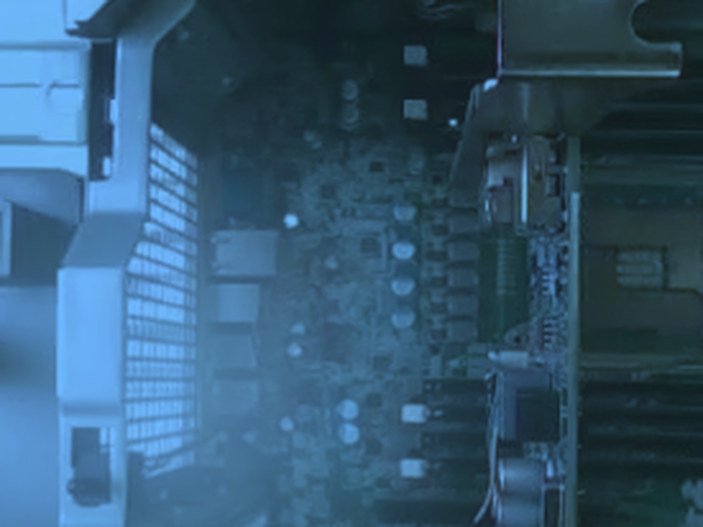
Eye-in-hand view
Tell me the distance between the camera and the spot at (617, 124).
That's 39.2 cm.

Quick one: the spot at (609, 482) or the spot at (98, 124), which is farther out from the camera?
I think the spot at (609, 482).

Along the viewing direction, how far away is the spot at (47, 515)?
I'd say 42.2 cm.

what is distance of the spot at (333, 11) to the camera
That's 38.8 cm.

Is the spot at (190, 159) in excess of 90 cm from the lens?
No.

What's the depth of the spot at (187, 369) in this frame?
Estimated at 35.4 cm.

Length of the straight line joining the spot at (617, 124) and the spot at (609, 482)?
It comes to 13.9 cm.

